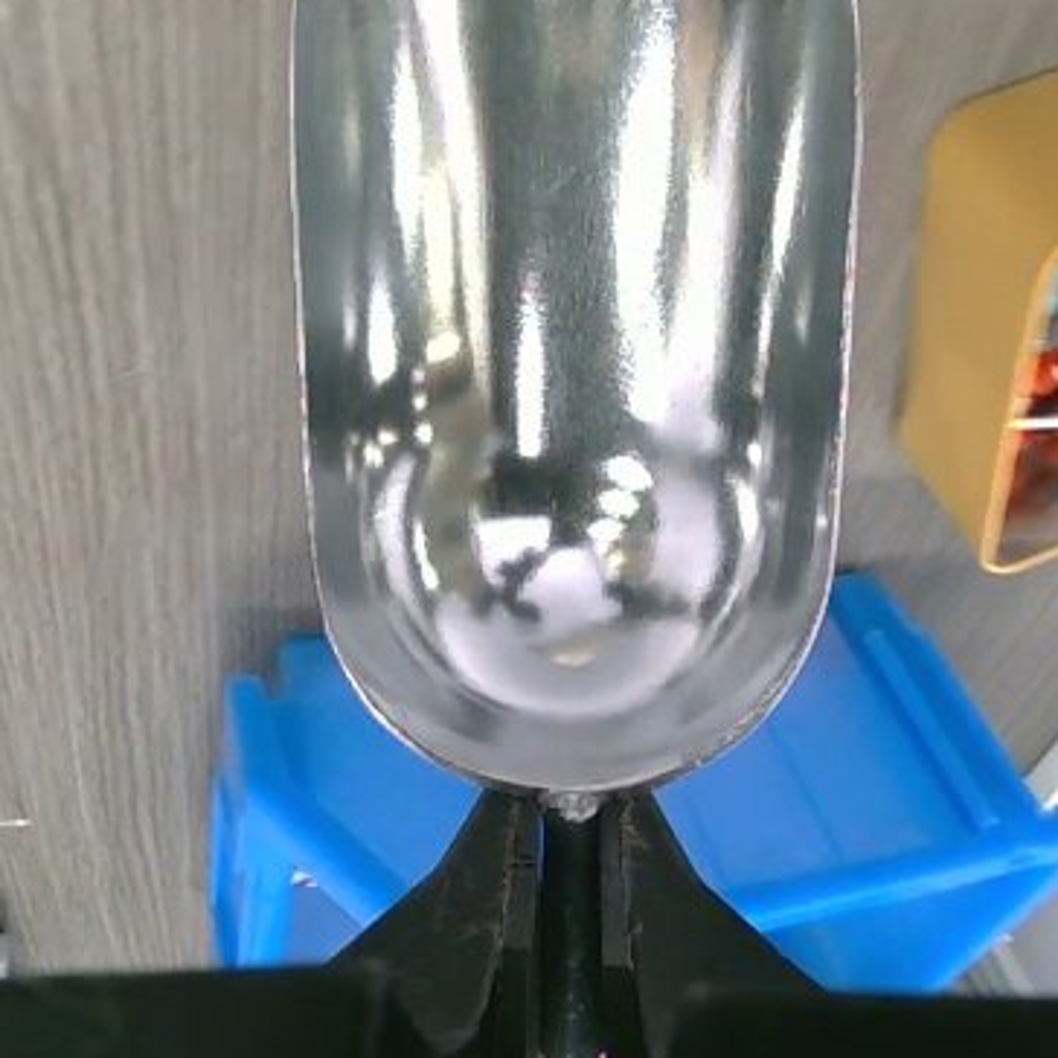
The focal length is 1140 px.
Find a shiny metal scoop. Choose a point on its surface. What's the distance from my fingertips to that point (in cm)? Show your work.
Where the fingertips would meet: pixel (578, 791), depth ≈ 14.9 cm
Shiny metal scoop: pixel (574, 167), depth ≈ 10.9 cm
Ahead = object depth - fingertip depth = 10.9 - 14.9 = -4.0 cm
Right of the fingertips ≈ 0.0 cm
Down from the fingertips ≈ -6.5 cm
Total distance = √(ahead² + right² + down²) = √((-4.0)² + 0.0² + (-6.5)²) = 7.6 cm
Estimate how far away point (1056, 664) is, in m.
0.491
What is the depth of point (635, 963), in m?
0.079
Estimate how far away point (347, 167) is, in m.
0.109
